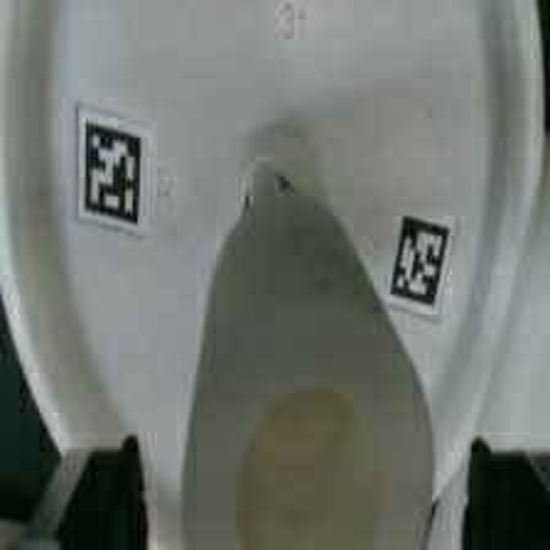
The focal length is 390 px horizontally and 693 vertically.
From this vantage point, how far off is the point at (411, 195)?
Options: 6.2 in | 13.3 in
6.2 in
Depth difference? the point at (109, 214) vs. the point at (259, 217).
Options: 2.4 in | 1.3 in
2.4 in
What's the depth to the point at (261, 504)?
Options: 2.9 in | 0.7 in | 1.4 in
2.9 in
Tell me which of the point at (499, 116) and the point at (418, 475) sits nearer to the lens.
Options: the point at (418, 475) | the point at (499, 116)
the point at (418, 475)
i need the depth for the point at (369, 87)
Options: 11.4 in | 22.4 in | 43.9 in | 5.8 in
5.8 in
If you stretched a string from the point at (499, 116) straight to the point at (418, 475), how long would it be?
Options: 4.6 in | 10.0 in
4.6 in
